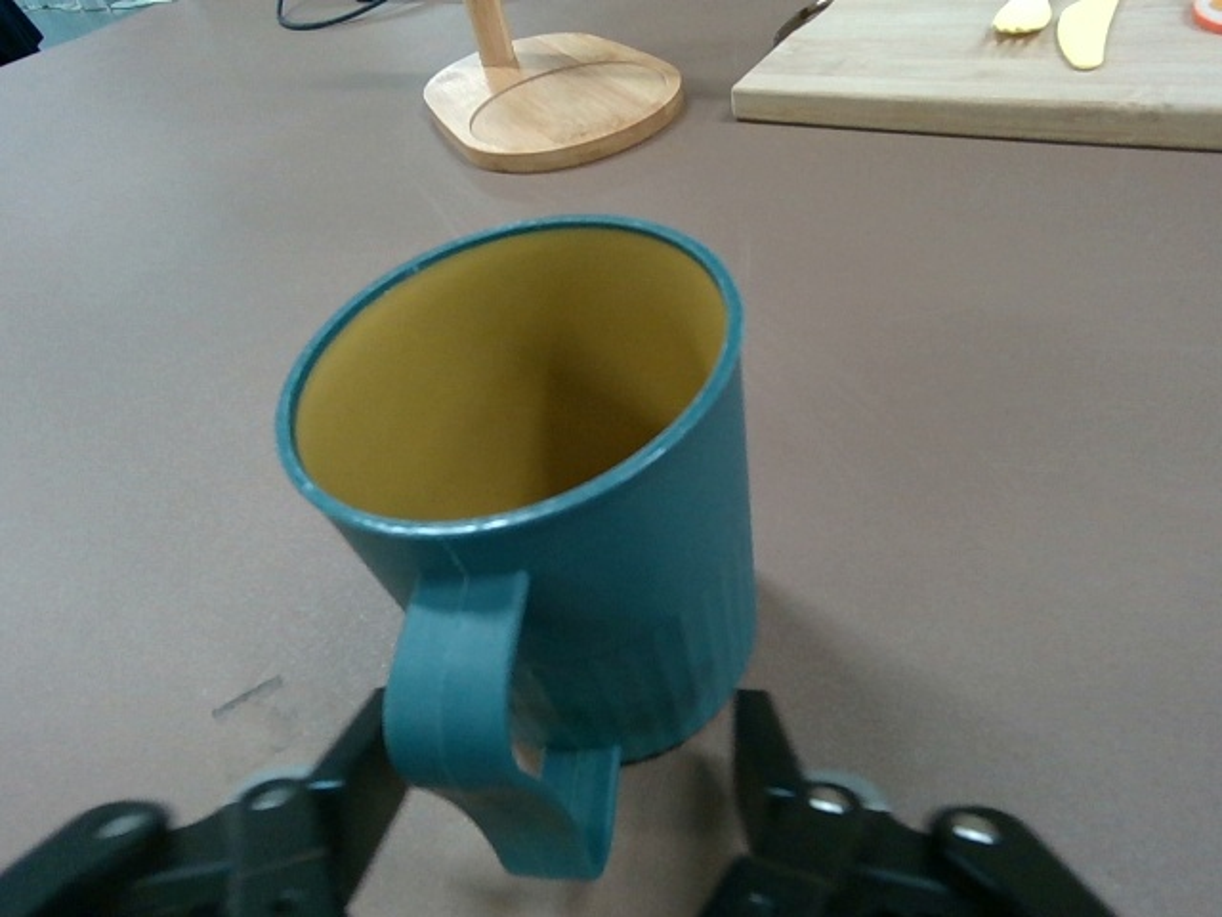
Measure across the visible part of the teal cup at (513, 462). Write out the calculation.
True span ~ 12.4 cm
Edge pixels: (503, 229), (531, 874)
Apparent span = sqrt((531 - 503)**2 + (874 - 229)**2) = 646 px
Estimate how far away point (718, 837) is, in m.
0.158
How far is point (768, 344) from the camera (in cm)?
26.6
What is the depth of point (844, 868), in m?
0.096
